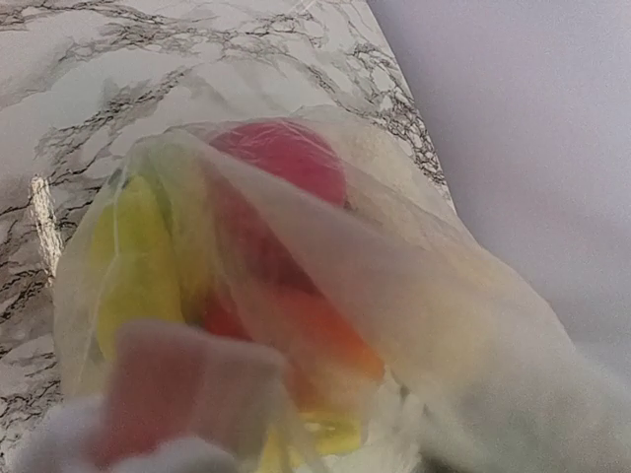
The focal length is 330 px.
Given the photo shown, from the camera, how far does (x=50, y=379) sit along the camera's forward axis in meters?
0.124

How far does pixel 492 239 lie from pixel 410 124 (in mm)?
218

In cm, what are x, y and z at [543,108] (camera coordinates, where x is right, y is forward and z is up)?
(31.7, 37.6, 19.2)

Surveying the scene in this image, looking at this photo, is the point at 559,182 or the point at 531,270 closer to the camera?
the point at 559,182

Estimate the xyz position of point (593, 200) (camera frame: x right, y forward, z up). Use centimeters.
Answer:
(38.6, 36.2, 6.1)

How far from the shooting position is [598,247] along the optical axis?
369 millimetres

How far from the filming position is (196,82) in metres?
0.221

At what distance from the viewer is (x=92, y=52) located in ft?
0.541

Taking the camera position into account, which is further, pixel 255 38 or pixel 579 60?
pixel 579 60

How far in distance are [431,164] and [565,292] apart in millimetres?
292

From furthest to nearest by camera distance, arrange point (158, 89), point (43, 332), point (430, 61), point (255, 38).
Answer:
1. point (430, 61)
2. point (255, 38)
3. point (158, 89)
4. point (43, 332)

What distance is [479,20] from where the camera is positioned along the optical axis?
1.285ft

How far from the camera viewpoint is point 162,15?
206mm

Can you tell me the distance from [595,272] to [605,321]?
87mm

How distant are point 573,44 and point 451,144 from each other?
254 millimetres

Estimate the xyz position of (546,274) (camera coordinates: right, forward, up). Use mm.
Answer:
(346, 430, -47)

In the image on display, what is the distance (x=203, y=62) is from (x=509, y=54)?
424 mm

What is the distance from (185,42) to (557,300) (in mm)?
580

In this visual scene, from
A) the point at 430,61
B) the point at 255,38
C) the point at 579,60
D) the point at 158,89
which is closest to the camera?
the point at 158,89

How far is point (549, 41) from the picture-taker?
1.103 feet

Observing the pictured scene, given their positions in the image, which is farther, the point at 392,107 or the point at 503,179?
the point at 503,179

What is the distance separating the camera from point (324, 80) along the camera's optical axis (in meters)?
0.326

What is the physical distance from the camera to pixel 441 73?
0.460 meters
